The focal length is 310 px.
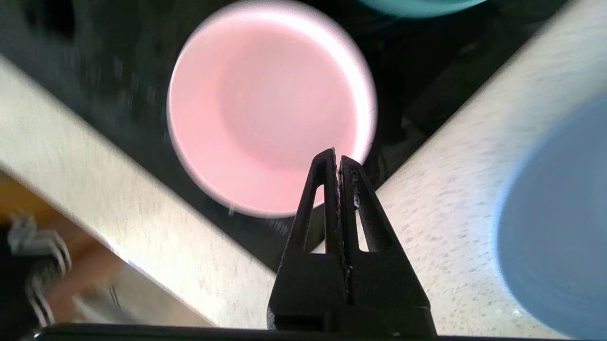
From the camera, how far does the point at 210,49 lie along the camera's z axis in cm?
18.5

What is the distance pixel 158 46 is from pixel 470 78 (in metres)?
0.21

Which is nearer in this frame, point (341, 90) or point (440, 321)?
point (341, 90)

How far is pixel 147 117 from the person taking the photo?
0.24 m

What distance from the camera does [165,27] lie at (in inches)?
8.46

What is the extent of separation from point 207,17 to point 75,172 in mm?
176

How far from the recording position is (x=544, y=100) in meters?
0.20

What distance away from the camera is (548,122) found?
205mm

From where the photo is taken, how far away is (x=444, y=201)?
0.763 feet

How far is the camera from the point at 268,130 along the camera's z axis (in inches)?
8.48

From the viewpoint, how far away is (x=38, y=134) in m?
0.26

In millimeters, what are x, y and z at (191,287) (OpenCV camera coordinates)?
(-106, 104, 288)

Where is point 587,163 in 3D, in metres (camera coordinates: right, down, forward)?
(0.190, -0.008, 0.208)

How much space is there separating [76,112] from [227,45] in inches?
6.03

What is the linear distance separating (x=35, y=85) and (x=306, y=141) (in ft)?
0.73

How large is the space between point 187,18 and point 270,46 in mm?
70

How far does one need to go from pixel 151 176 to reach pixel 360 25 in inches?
7.88

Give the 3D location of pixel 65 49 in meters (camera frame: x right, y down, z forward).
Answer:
(-0.179, -0.094, 0.230)

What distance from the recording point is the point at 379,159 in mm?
227

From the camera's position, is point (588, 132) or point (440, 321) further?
point (440, 321)

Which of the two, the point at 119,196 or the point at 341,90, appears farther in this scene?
the point at 119,196
